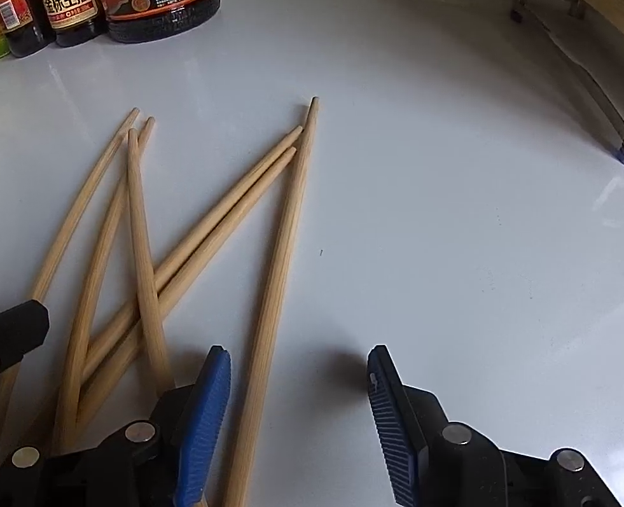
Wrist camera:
- pixel (340,324) distance from viewpoint: 0.135 metres
- measured distance pixel (439,469) to pixel (441,452): 0.004 metres
- 3D dist pixel (133,326) to pixel (512,228): 0.163 metres
- pixel (497,292) distance from lens: 0.142 metres
- more remote of pixel (439,469) and pixel (133,326): Pixel (133,326)
- pixel (374,457) camera depth: 0.110 metres
